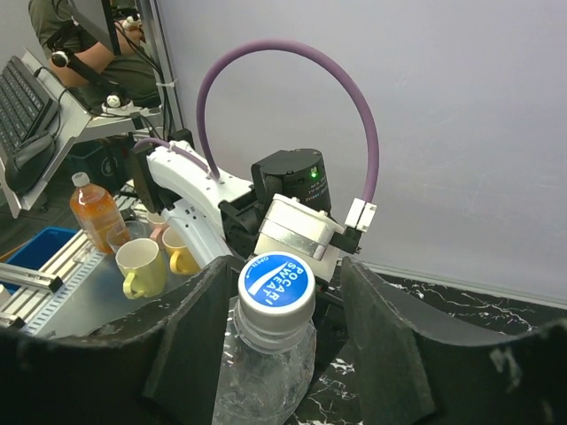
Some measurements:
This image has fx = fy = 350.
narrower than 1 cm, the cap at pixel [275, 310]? No.
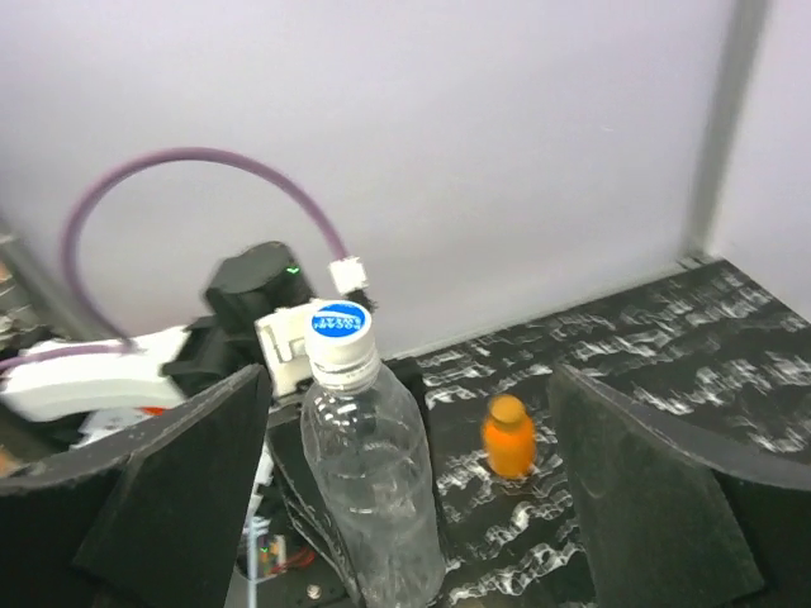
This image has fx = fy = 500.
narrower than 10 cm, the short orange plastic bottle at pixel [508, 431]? Yes.
